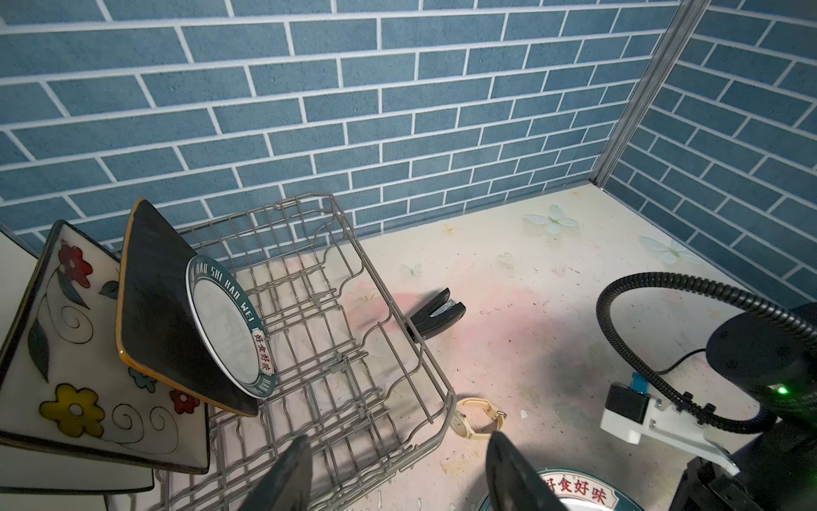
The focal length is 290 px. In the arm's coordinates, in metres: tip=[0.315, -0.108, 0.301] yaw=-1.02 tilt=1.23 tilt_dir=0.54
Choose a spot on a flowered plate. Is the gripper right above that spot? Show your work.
Flowered plate: pixel (66, 332)
Spot straight below the gripper: below the image
Offset right in the image ≈ -0.280 m
Offset up in the image ≈ 0.105 m
Image right, in the arm's axes = (cos(yaw), sin(yaw)) = (cos(-1.02), sin(-1.02)) = (0.523, -0.852)
Image up, in the arm's axes = (-sin(yaw), cos(yaw)) = (0.852, 0.523)
Move = offset right × image right + offset up × image up = -0.280 × (0.523, -0.852) + 0.105 × (0.852, 0.523) = (-0.057, 0.293) m
Target = tip + move = (0.315, -0.108) + (-0.057, 0.293) = (0.258, 0.185) m
Length of the move = √((-0.057)² + 0.293²) = 0.298 m
Lined up (within 0.02 m)? 0.298 ≥ 0.02, so no
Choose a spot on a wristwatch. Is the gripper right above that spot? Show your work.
Wristwatch: pixel (475, 420)
Spot straight below the gripper: below the image
Offset right in the image ≈ 0.110 m
Offset up in the image ≈ 0.100 m
Image right, in the arm's axes = (cos(yaw), sin(yaw)) = (cos(-1.02), sin(-1.02)) = (0.523, -0.852)
Image up, in the arm's axes = (-sin(yaw), cos(yaw)) = (0.852, 0.523)
Move = offset right × image right + offset up × image up = 0.110 × (0.523, -0.852) + 0.100 × (0.852, 0.523) = (0.143, -0.041) m
Target = tip + move = (0.315, -0.108) + (0.143, -0.041) = (0.458, -0.149) m
Length of the move = √(0.143² + (-0.041)²) = 0.149 m
Lined up (within 0.02 m)? 0.149 ≥ 0.02, so no
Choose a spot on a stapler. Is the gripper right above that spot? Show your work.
Stapler: pixel (436, 316)
Spot straight below the gripper: below the image
Offset right in the image ≈ 0.066 m
Offset up in the image ≈ 0.233 m
Image right, in the arm's axes = (cos(yaw), sin(yaw)) = (cos(-1.02), sin(-1.02)) = (0.523, -0.852)
Image up, in the arm's axes = (-sin(yaw), cos(yaw)) = (0.852, 0.523)
Move = offset right × image right + offset up × image up = 0.066 × (0.523, -0.852) + 0.233 × (0.852, 0.523) = (0.233, 0.066) m
Target = tip + move = (0.315, -0.108) + (0.233, 0.066) = (0.548, -0.042) m
Length of the move = √(0.233² + 0.066²) = 0.242 m
Lined up (within 0.02 m)? 0.242 ≥ 0.02, so no
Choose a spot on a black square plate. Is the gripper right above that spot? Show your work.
Black square plate: pixel (151, 288)
Spot straight below the gripper: below the image
Offset right in the image ≈ -0.235 m
Offset up in the image ≈ 0.152 m
Image right, in the arm's axes = (cos(yaw), sin(yaw)) = (cos(-1.02), sin(-1.02)) = (0.523, -0.852)
Image up, in the arm's axes = (-sin(yaw), cos(yaw)) = (0.852, 0.523)
Move = offset right × image right + offset up × image up = -0.235 × (0.523, -0.852) + 0.152 × (0.852, 0.523) = (0.007, 0.280) m
Target = tip + move = (0.315, -0.108) + (0.007, 0.280) = (0.322, 0.172) m
Length of the move = √(0.007² + 0.280²) = 0.280 m
Lined up (within 0.02 m)? 0.280 ≥ 0.02, so no
